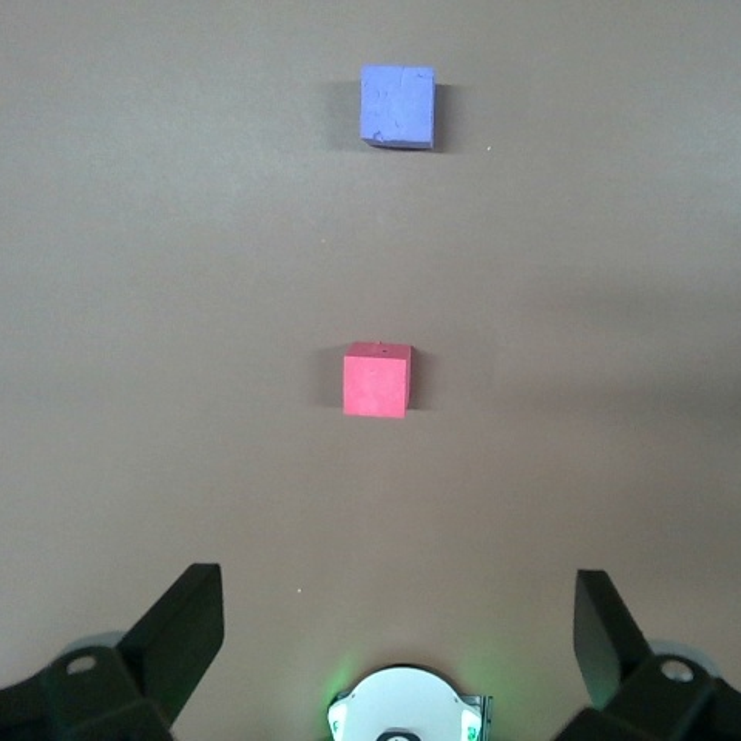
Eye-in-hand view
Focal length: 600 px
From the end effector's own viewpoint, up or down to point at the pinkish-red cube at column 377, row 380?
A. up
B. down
A
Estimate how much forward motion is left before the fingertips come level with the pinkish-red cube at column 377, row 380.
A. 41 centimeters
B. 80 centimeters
A
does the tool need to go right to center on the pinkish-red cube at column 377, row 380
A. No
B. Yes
A
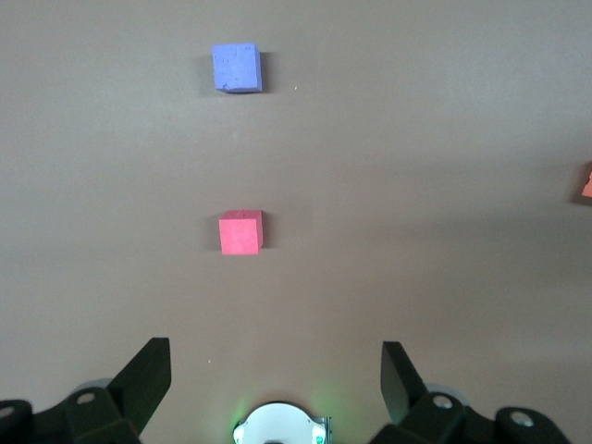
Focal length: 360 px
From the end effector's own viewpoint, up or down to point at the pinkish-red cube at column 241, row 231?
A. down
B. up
B
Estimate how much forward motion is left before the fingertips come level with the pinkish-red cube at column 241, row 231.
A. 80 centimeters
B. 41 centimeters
B
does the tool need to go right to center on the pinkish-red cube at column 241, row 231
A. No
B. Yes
A
